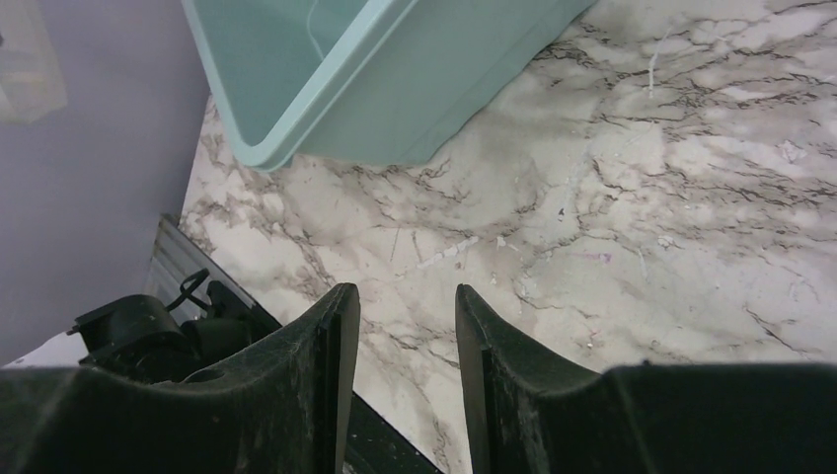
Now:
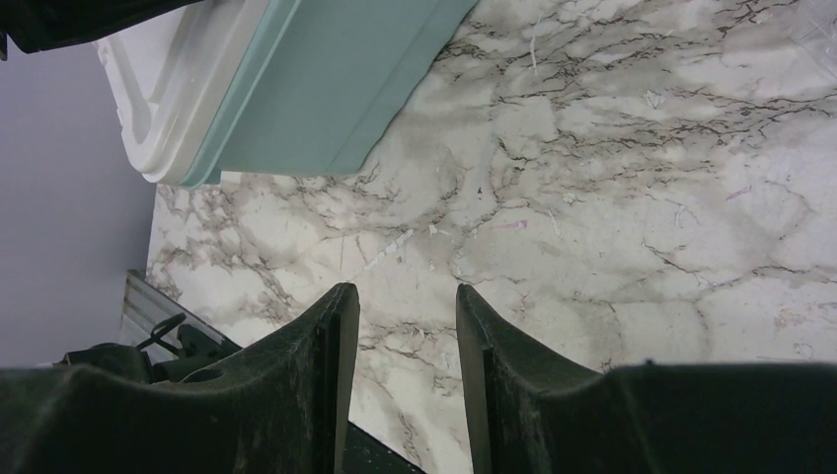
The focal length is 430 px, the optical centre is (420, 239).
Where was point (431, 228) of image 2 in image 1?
[499, 240]
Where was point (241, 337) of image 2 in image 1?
[273, 306]
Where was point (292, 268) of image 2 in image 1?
[337, 248]
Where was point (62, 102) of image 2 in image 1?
[115, 34]
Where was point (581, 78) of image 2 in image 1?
[706, 112]
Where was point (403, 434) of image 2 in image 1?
[435, 440]
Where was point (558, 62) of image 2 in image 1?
[680, 88]
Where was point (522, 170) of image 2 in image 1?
[615, 199]
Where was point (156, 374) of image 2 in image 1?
[185, 331]
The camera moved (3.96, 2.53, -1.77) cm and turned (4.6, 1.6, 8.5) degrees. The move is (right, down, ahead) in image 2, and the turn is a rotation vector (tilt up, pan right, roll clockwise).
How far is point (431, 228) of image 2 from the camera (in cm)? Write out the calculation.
Match in image 1: (499, 240)
Lens distortion: small
Without the rotation = (499, 240) rotated by (-4.6, -1.6, -8.5) degrees = (489, 264)
Disparity in x = 489 - 431 = 58 px
Pixels from centre = 489 - 420 = 69 px
Depth = (focal length · move right - pixels from centre · move ahead) / disparity = (430 · 3.96 - 69 · (-1.77)) / 58 = (1702.8 - (-122.13)) / 58 = 1824.93 / 58 = 31.5 cm
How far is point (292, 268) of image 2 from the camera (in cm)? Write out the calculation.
Match in image 1: (337, 248)
Lens distortion: small
Without the rotation = (337, 248) rotated by (-4.6, -1.6, -8.5) degrees = (329, 296)
Disparity in x = 329 - 292 = 37 px
Pixels from centre = 329 - 420 = -91 px
Depth = (focal length · move right - pixels from centre · move ahead) / disparity = (430 · 3.96 - (-91) · (-1.77)) / 37 = (1702.8 - 161.07) / 37 = 1541.73 / 37 = 41.7 cm
